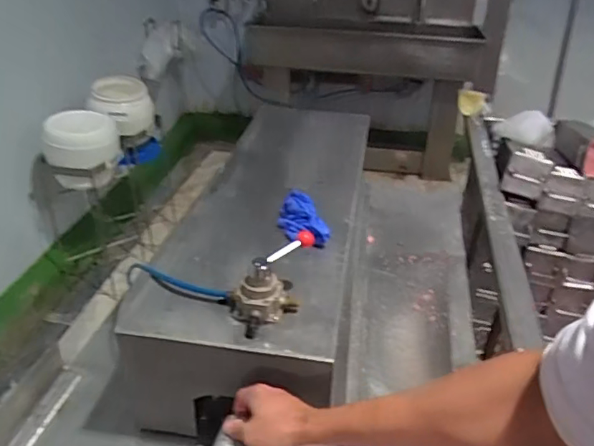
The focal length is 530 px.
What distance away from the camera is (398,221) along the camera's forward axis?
4.783ft

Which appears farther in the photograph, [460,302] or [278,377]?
[460,302]

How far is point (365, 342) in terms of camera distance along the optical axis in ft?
3.312

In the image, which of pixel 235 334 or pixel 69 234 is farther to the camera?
pixel 69 234

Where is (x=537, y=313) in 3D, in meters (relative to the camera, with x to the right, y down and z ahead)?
(0.744, 0.281, 1.626)

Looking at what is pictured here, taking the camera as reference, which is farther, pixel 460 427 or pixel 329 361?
pixel 329 361

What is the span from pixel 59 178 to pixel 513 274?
1.672 metres

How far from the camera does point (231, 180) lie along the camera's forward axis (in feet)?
3.795

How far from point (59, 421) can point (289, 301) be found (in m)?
0.429

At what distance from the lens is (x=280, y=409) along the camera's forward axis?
596 mm

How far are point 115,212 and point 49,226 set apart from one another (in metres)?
0.368

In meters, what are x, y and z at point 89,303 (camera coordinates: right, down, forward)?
(-0.888, 0.345, 2.272)

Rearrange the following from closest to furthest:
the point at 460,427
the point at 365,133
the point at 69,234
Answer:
the point at 460,427 → the point at 365,133 → the point at 69,234

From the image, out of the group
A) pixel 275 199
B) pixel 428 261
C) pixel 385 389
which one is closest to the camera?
pixel 385 389

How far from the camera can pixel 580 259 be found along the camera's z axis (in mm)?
1526

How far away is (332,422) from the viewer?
550 mm

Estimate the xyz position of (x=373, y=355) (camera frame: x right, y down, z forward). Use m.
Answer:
(0.143, 0.247, 0.983)

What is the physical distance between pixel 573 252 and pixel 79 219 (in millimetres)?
2113

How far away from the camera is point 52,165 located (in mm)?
2167

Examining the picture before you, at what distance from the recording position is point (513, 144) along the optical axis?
187.6 centimetres

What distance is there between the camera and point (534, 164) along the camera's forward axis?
147.7 cm

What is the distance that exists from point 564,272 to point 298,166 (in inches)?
35.29

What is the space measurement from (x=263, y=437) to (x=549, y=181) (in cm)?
119.6
